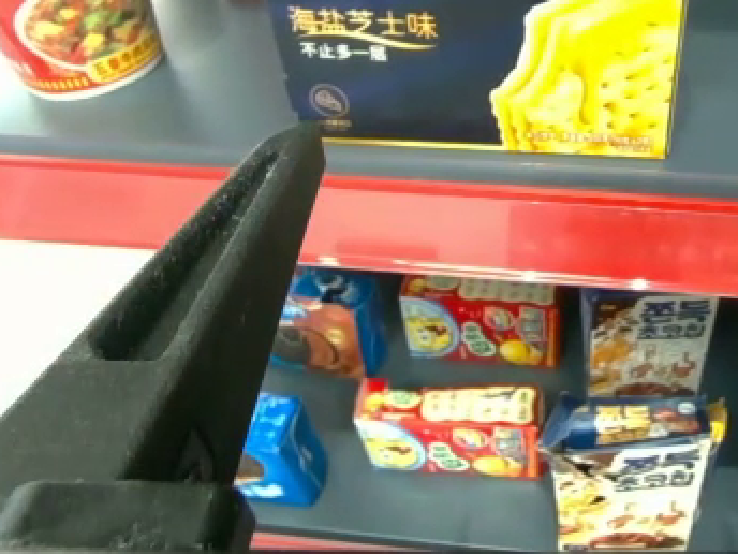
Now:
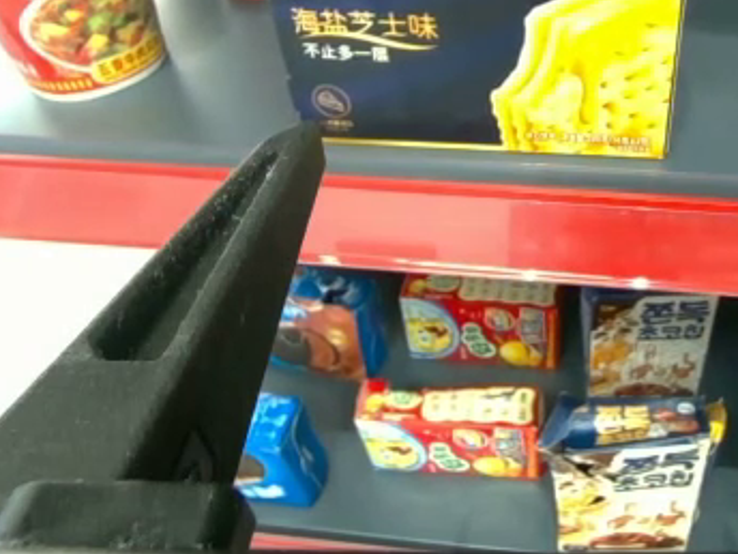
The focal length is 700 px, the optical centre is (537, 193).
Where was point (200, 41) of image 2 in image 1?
[197, 40]
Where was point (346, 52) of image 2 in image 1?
[344, 51]
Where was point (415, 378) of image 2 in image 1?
[414, 378]
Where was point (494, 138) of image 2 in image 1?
[494, 138]
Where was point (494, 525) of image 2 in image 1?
[494, 524]
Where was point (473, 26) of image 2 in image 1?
[472, 25]
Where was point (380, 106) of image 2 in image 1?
[378, 105]
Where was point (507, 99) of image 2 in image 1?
[506, 99]
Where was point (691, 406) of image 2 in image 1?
[692, 406]
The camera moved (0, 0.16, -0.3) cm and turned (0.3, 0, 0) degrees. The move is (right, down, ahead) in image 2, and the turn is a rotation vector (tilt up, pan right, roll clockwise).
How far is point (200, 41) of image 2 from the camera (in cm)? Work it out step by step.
Match in image 1: (197, 40)
Lens distortion: small
Without the rotation = (197, 40) rotated by (-0.3, 0, 0) degrees = (197, 44)
Shift in x = 197 - 200 = -3 px, too small to triangulate
Estimated depth ≈ 40.3 cm
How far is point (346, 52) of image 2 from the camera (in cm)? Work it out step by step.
Match in image 1: (344, 51)
Lens distortion: small
Without the rotation = (344, 51) rotated by (-0.3, 0, 0) degrees = (344, 55)
Shift in y = 55 - 52 = 3 px, too small to triangulate
Estimated depth ≈ 30.9 cm
